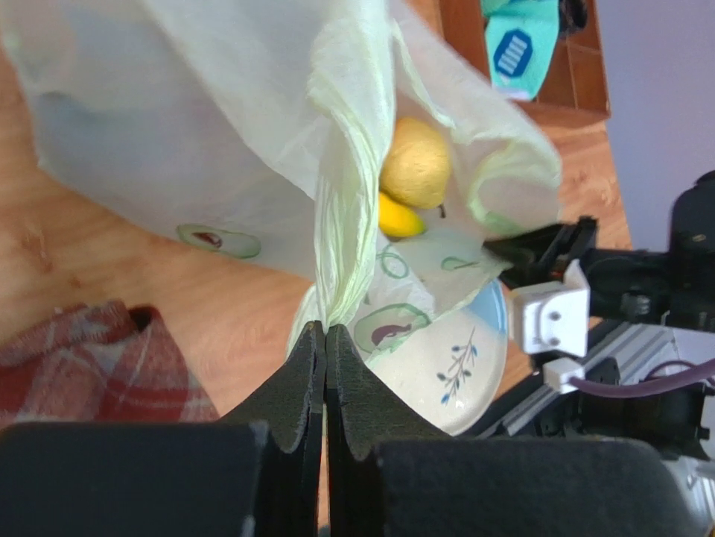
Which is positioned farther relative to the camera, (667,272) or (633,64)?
(633,64)

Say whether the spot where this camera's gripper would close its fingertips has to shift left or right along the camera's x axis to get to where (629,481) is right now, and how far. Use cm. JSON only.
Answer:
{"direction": "right", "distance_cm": 2.8}

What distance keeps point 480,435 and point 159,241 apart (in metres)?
0.407

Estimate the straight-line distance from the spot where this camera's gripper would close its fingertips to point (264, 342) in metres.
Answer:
0.254

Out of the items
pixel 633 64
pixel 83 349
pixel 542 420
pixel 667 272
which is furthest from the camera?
pixel 633 64

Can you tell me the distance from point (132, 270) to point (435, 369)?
30.4cm

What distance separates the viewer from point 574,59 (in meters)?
0.641

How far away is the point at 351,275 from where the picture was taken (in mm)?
142

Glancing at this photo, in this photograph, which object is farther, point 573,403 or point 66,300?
point 573,403

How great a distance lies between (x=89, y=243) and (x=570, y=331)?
12.97 inches

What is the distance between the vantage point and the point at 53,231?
1.003 ft

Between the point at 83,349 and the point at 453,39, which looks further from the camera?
the point at 453,39

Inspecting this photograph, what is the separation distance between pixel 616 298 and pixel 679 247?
0.236 ft

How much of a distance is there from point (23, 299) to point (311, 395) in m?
0.285

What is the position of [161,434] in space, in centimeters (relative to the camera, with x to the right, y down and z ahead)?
(-1.4, 1.2, 3.3)

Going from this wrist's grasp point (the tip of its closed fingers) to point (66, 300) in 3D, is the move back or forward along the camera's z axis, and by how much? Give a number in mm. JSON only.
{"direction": "forward", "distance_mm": 158}

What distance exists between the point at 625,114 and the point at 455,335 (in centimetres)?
52.5

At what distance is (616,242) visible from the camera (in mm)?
755

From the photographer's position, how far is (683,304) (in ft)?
1.138

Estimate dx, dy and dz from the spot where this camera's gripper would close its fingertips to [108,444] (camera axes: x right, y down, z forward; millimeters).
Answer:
(-7, -8, -117)

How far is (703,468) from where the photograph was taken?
0.846 metres

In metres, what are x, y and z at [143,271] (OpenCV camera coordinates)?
(-0.154, 0.002, 0.338)

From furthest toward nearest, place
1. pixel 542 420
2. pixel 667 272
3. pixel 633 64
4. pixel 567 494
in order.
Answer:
pixel 633 64 > pixel 542 420 > pixel 667 272 > pixel 567 494

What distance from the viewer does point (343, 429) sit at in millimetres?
76

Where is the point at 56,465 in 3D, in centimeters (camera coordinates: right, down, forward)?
(-2.0, 1.3, 3.1)

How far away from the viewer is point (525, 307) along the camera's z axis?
1.059ft

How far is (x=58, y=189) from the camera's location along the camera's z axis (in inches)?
12.16
